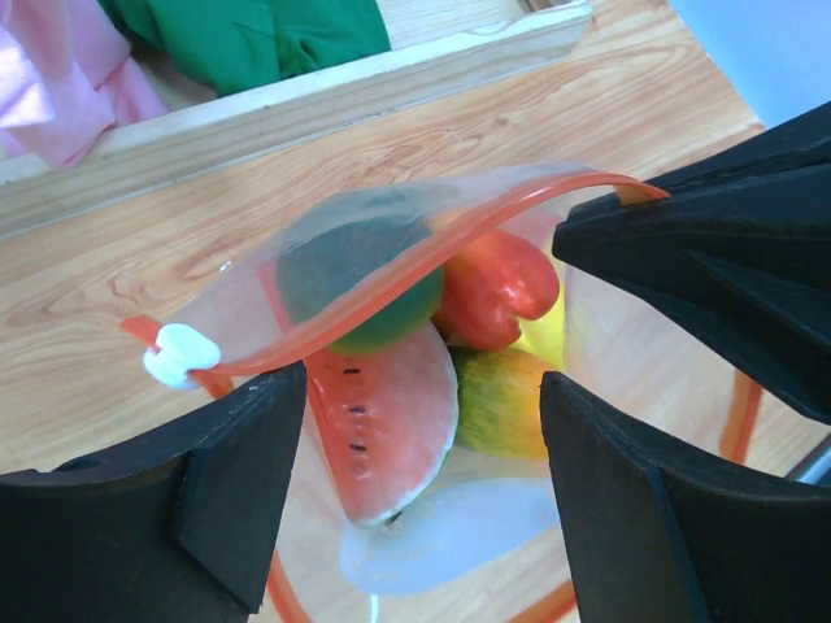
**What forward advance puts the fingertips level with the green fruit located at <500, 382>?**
52 millimeters.

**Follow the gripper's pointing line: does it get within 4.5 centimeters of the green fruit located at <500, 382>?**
No.

